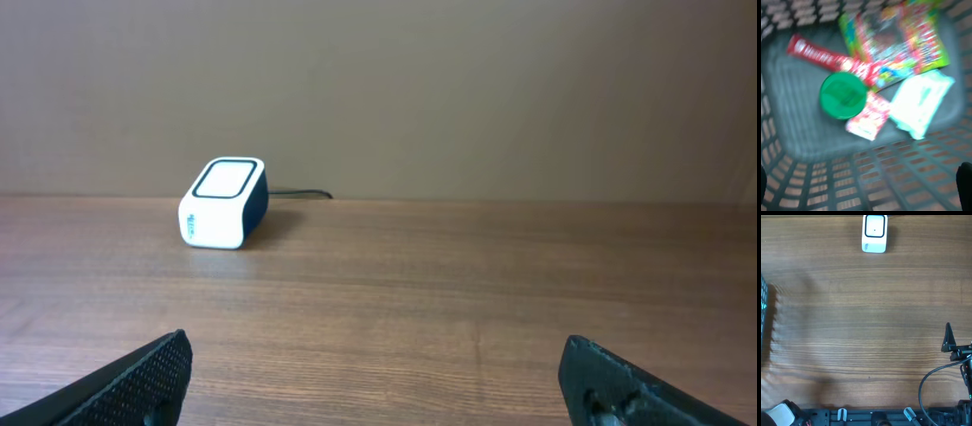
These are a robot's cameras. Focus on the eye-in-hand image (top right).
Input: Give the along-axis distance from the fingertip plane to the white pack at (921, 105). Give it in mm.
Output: 233mm
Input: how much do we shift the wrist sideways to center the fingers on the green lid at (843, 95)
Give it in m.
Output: 0.026m to the left
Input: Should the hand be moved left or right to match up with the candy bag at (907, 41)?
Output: right
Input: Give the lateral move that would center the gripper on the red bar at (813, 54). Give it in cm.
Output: 8.2cm to the left
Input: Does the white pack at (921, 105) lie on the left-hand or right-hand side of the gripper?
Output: right
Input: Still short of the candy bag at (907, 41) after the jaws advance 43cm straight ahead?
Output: no
